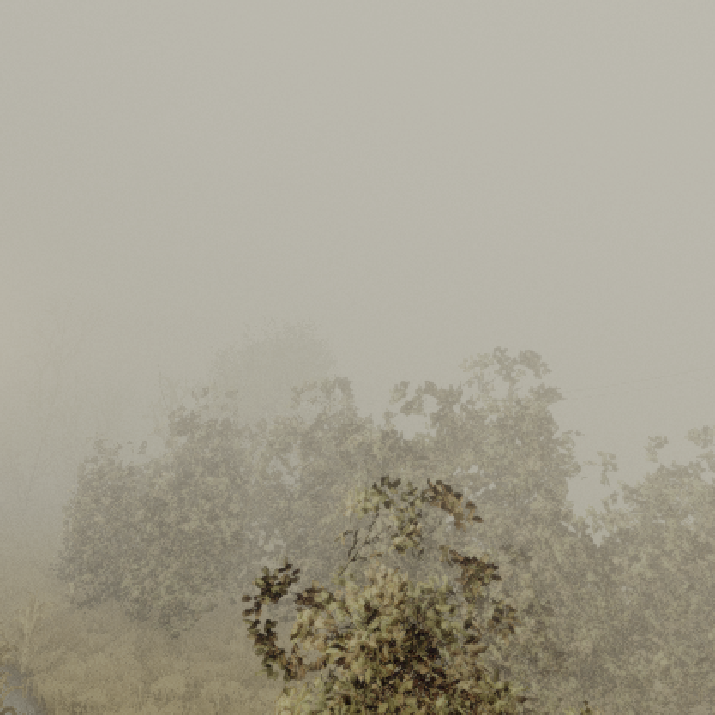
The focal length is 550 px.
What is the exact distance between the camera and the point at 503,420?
1341cm

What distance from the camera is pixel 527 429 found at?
13540 millimetres

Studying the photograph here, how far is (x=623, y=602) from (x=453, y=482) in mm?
4034

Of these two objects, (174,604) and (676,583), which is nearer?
(676,583)

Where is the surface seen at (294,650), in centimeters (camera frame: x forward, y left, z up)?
(500, 57, -245)

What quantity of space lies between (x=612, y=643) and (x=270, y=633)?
411 inches

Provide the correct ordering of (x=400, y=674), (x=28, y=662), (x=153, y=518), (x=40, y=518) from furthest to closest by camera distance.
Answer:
(x=40, y=518), (x=153, y=518), (x=28, y=662), (x=400, y=674)

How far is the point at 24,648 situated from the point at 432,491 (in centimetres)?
1270

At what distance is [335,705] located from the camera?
14.7ft

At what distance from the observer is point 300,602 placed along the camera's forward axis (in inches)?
195

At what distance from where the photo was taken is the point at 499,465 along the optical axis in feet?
46.0

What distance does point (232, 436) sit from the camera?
20.2m

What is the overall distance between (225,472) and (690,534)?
461 inches

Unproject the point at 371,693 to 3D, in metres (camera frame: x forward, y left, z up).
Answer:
(4.48, -0.07, -2.47)

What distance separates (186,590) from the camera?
15042 millimetres

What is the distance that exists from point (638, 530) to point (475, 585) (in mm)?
9917

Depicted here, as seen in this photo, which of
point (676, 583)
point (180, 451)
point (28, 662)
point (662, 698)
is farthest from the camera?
point (180, 451)

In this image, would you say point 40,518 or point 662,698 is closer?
point 662,698

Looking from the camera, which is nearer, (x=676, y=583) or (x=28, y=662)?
(x=676, y=583)

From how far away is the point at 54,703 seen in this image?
11112mm

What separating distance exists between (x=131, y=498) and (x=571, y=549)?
1260 cm

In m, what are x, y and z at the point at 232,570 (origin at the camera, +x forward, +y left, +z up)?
(17.46, 3.88, -6.38)
